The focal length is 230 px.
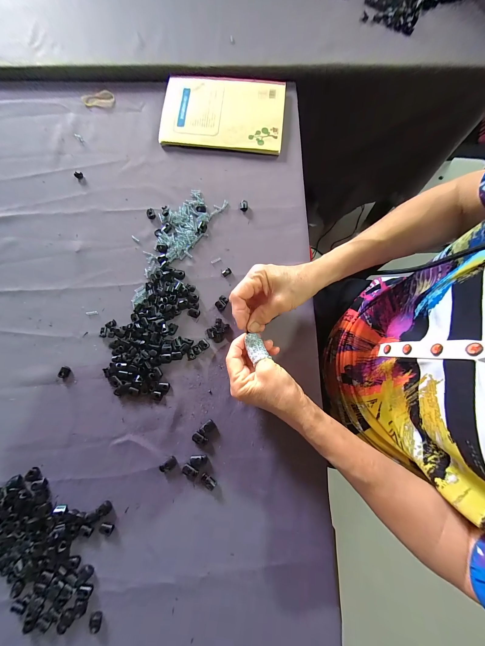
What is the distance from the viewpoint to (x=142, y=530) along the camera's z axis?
0.280m

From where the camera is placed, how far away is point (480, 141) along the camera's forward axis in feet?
2.021

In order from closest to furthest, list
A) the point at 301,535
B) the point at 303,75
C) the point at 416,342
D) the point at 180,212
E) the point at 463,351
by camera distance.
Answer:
the point at 463,351 → the point at 416,342 → the point at 301,535 → the point at 180,212 → the point at 303,75

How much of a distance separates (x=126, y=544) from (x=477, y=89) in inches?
38.37

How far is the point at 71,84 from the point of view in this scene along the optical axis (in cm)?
41.6

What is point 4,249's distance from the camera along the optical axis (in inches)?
13.85

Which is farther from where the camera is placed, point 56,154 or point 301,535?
point 56,154

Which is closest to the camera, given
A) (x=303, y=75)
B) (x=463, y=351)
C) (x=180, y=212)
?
(x=463, y=351)

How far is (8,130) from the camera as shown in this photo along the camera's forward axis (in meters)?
0.406

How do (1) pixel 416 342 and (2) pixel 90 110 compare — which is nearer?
(1) pixel 416 342

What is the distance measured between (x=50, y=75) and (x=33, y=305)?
0.436 metres

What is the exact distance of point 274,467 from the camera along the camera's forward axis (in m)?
0.294

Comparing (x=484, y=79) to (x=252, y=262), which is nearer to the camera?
(x=252, y=262)

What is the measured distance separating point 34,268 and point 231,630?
1.769 feet

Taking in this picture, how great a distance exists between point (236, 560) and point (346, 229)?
106.3cm

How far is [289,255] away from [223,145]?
0.746ft

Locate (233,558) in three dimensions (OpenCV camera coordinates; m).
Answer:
(-0.010, 0.285, 0.273)

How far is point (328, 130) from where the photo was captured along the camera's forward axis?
0.526 meters

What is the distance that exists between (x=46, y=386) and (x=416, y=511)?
0.464 m

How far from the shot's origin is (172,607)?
0.863 ft

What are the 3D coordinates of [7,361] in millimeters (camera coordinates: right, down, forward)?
(-333, 54, 321)

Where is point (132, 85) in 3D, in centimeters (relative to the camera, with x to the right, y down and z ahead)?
(-20.8, -44.9, 42.6)

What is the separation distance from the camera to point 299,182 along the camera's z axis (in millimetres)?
373
